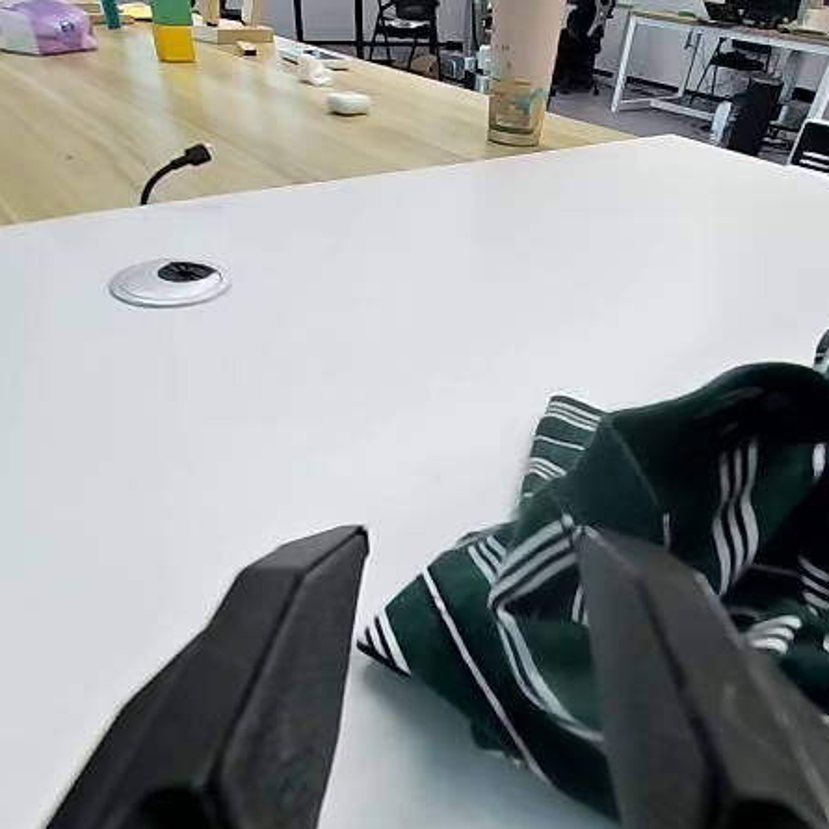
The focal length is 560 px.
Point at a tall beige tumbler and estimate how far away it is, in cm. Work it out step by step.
Pixel: (525, 38)
Edge pixels: (490, 71), (552, 73)
Apparent size = sqrt((552 - 490)^2 + (73 - 71)^2) = 62 px
Actual size: about 6.5 cm
Depth = focal length * actual size / apparent size = 560 * 6.5 / 62 = 58.7 cm
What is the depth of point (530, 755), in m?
0.126
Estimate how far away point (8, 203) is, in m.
0.381
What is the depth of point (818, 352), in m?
0.234
